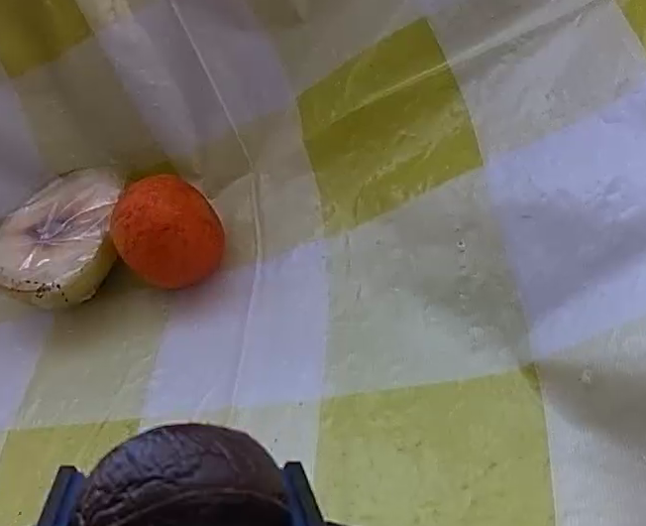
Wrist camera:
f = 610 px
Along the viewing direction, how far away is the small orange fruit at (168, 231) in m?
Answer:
Approx. 0.191 metres.
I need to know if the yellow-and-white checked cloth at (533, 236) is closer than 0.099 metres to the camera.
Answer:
No.
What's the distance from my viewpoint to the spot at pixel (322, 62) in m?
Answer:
Approx. 0.205 metres.
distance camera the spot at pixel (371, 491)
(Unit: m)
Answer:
Approx. 0.134 metres.
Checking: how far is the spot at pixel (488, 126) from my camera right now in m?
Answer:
Approx. 0.169 metres.
